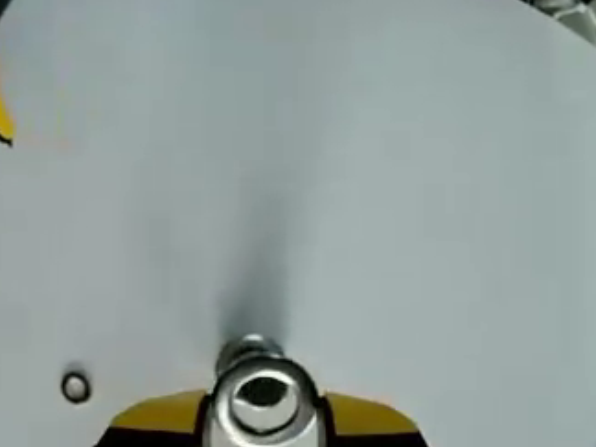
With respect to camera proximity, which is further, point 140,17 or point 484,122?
point 484,122

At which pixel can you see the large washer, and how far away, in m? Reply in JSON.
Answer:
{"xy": [221, 409], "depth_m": 0.114}

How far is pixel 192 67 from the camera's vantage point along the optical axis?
0.23 meters

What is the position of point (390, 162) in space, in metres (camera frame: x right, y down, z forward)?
(0.059, -0.038, 0.240)

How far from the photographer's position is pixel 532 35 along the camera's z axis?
1.023 ft

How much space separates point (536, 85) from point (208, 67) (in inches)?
11.11

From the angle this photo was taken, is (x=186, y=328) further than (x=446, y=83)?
No

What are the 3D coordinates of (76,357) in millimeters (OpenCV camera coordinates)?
(-118, 74, 178)

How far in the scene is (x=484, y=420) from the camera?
0.21 metres

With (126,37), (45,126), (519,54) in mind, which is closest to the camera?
(45,126)

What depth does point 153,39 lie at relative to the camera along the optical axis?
0.763 feet

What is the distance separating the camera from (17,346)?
17.1 centimetres

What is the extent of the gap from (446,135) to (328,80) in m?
0.09

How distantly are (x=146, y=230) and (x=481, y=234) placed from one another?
0.21m

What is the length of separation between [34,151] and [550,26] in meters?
0.50

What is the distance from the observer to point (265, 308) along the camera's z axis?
0.20 m

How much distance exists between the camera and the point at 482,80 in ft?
0.91

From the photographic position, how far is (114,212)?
201 millimetres
